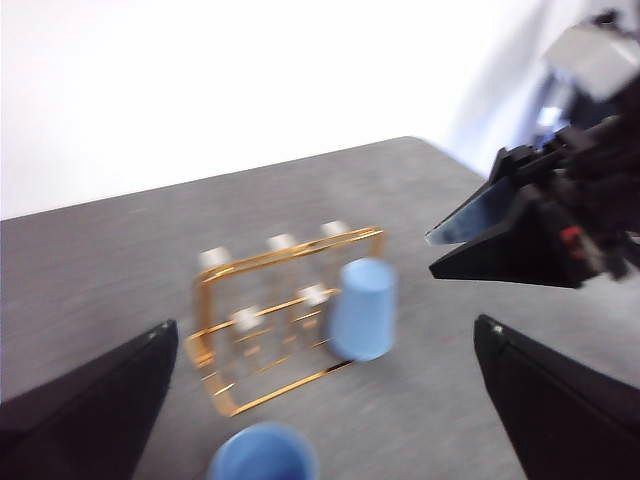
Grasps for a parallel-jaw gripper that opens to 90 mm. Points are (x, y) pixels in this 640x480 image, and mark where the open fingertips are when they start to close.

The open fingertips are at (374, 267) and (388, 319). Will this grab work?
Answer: Yes

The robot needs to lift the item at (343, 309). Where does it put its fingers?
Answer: [[334, 278], [400, 298]]

